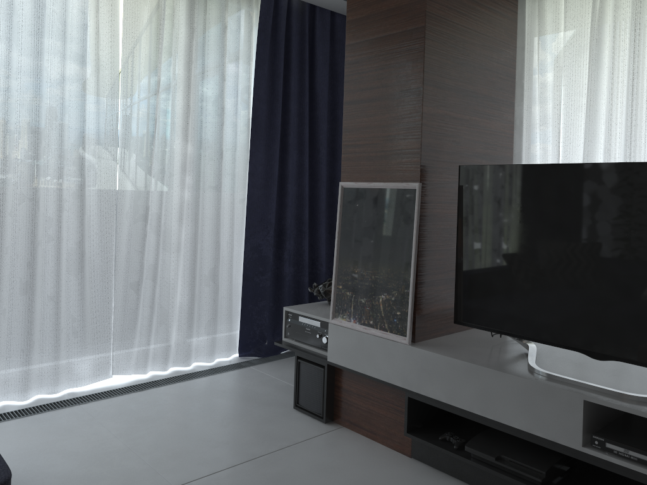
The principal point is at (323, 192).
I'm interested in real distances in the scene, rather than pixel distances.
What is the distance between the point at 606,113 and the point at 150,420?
305 centimetres

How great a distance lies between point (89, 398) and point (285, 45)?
8.60 ft

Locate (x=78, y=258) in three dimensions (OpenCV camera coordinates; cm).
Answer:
(-135, 36, 308)

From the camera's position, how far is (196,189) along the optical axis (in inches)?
141

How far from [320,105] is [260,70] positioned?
0.57 m

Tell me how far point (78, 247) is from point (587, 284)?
254 cm

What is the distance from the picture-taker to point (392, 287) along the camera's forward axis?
98.7 inches

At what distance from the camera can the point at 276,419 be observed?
282 cm

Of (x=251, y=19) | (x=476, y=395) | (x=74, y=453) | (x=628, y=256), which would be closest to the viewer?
(x=628, y=256)

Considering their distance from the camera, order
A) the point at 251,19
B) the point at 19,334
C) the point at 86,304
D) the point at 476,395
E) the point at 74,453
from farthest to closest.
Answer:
1. the point at 251,19
2. the point at 86,304
3. the point at 19,334
4. the point at 74,453
5. the point at 476,395

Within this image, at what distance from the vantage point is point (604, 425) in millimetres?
1980

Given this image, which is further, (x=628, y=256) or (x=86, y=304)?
(x=86, y=304)

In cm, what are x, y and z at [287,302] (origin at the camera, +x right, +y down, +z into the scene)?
(-27, 80, 409)

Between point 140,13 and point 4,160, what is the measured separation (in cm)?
115

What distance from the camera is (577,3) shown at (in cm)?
346

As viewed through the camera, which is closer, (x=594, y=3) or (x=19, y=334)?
(x=19, y=334)

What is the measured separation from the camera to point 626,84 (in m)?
3.27

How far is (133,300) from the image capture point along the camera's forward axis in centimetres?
330

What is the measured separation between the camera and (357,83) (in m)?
2.74

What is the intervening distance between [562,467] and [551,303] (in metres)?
0.60

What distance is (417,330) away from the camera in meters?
2.45

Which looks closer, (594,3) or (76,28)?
(76,28)

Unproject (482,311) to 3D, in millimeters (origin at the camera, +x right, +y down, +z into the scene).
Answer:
(675, 505, 2370)
